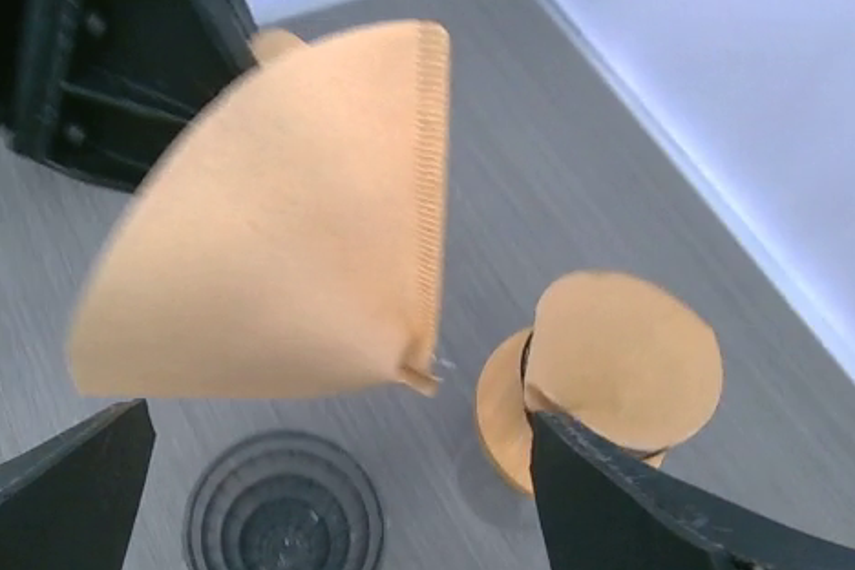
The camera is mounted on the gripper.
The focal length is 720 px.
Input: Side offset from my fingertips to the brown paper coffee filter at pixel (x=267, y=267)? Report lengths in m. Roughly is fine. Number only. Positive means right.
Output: -0.02
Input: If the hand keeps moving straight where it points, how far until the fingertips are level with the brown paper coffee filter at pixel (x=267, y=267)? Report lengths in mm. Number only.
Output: 46
